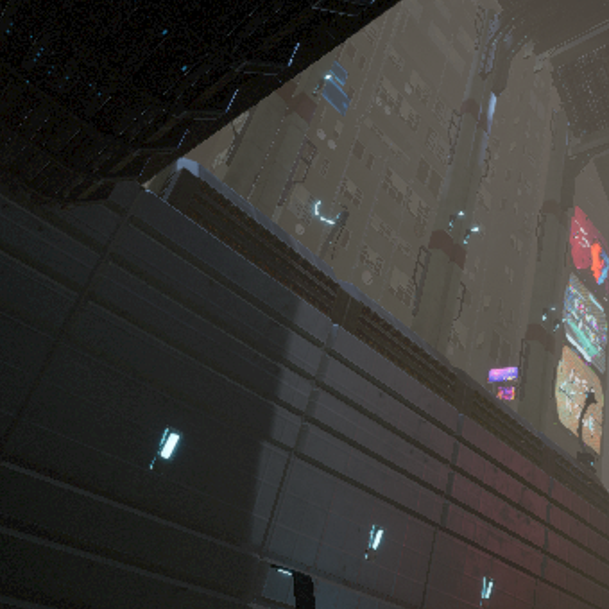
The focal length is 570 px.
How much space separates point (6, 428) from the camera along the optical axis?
994cm

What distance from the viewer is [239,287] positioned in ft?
44.1

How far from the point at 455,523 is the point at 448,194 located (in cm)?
1655

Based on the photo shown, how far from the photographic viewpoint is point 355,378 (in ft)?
50.6

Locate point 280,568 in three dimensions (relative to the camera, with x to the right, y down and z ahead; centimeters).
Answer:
(-34, 380, 828)

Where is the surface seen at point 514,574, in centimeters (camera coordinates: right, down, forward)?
(707, 902, 1914)

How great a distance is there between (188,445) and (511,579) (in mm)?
13081

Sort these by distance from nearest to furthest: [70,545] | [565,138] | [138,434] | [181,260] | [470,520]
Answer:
[70,545] < [138,434] < [181,260] < [470,520] < [565,138]

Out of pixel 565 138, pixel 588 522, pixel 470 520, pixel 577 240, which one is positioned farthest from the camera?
pixel 577 240

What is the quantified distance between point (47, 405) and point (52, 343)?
1.14 m

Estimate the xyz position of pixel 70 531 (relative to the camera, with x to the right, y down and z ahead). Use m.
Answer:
(-4.10, 3.97, 10.14)

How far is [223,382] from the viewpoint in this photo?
1268cm

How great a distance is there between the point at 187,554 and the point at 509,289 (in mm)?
34759

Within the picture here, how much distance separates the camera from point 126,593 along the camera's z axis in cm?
1057

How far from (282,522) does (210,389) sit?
12.0 feet

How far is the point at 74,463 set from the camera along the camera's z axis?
1057 centimetres

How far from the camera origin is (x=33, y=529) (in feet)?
32.3

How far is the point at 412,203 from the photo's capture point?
37.8 metres

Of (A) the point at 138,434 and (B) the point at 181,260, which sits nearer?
(A) the point at 138,434

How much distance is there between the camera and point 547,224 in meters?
35.1

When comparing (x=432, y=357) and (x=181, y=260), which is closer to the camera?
(x=181, y=260)

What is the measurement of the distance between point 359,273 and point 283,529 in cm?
2122
